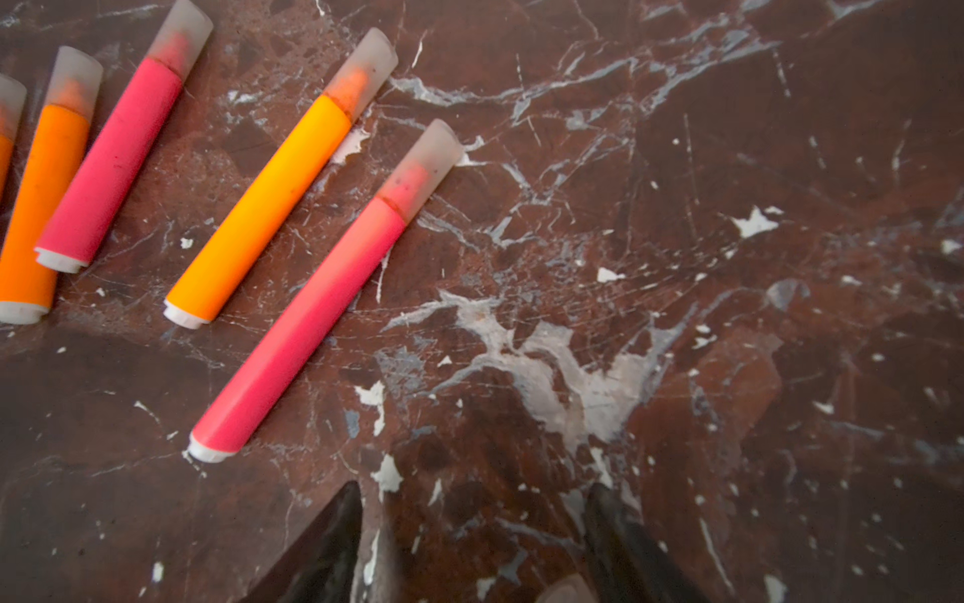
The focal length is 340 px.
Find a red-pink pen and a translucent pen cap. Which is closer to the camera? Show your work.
Red-pink pen: at (226, 428), depth ≈ 10.8 cm
Translucent pen cap: at (359, 78), depth ≈ 14.0 cm
Depths: 10.8 < 14.0
Answer: red-pink pen
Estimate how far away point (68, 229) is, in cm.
14.1
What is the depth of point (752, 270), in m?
0.108
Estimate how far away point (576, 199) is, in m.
0.123
